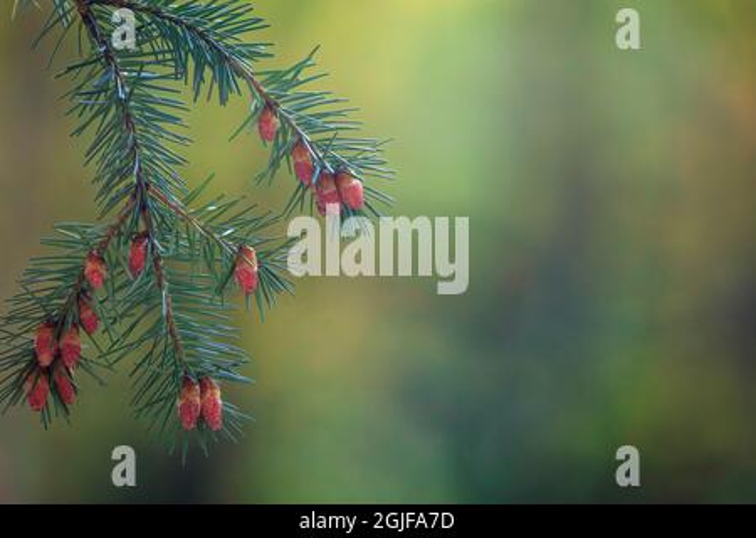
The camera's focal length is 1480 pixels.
Prompt: How far apart are the point at (x=242, y=227) and the reddish pollen cone at (x=212, y=404) in real space, point to point? I need it in cm.
Response: roughly 5.0 cm

Prompt: Work out how far the point at (x=125, y=185) is from the point at (x=182, y=382). I need it in cm.
Response: roughly 5.8 cm

Prompt: The point at (x=125, y=185) — depth? I need it in cm.
Response: roughly 41.6 cm

Prompt: How far does the reddish pollen cone at (x=212, y=404) lie from the point of view of this shot? I need it in cm.
Response: roughly 40.7 cm

